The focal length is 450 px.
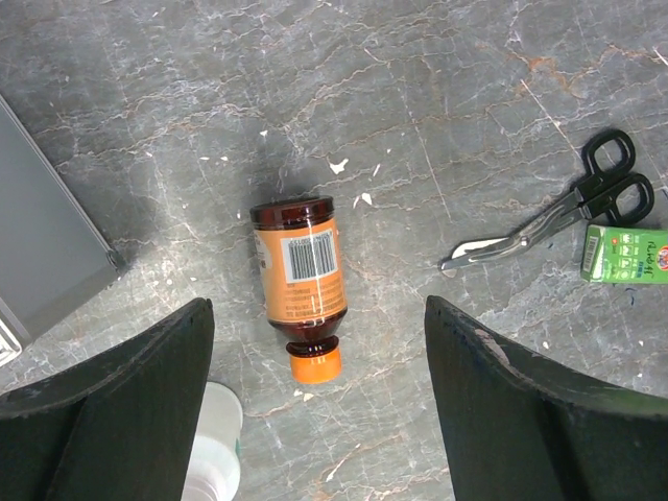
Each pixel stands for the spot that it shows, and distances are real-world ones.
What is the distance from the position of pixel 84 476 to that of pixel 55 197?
19.0cm

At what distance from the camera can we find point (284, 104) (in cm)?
25.2

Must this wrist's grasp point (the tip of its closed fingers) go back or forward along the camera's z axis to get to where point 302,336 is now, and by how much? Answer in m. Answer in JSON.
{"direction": "forward", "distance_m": 0.087}

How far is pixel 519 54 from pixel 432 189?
0.094 metres

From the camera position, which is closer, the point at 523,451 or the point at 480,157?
the point at 523,451

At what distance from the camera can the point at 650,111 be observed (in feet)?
0.944

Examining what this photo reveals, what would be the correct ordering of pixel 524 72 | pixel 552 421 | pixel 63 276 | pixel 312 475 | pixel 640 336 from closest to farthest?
1. pixel 552 421
2. pixel 63 276
3. pixel 524 72
4. pixel 312 475
5. pixel 640 336

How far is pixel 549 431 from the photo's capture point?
0.222ft

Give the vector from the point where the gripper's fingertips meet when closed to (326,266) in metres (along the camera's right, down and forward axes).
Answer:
(0.001, -0.011, 0.078)

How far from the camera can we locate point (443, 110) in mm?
267

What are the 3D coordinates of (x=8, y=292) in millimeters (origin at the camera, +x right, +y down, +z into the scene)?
(-108, 14, 146)

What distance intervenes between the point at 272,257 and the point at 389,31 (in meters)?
0.144

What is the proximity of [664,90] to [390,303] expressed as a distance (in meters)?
0.219

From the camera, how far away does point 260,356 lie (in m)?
0.274

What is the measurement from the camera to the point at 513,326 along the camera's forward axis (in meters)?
0.298

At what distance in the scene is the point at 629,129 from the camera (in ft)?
0.944

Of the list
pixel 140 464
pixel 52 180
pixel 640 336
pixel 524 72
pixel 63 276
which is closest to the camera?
pixel 140 464

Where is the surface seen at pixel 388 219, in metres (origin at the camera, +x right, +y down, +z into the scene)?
(0.033, -0.018, 0.272)

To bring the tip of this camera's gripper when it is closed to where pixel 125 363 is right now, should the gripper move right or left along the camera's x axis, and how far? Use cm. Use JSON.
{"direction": "left", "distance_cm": 3.6}

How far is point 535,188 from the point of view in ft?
0.932

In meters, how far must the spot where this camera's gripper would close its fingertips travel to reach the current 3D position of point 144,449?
0.071

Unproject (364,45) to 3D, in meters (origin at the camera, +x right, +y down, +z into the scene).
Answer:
(0.017, -0.115, 0.253)

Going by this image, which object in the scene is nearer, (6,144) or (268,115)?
(6,144)

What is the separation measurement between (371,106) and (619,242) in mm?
173

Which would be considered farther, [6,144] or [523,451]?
[6,144]

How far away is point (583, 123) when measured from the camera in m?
0.282
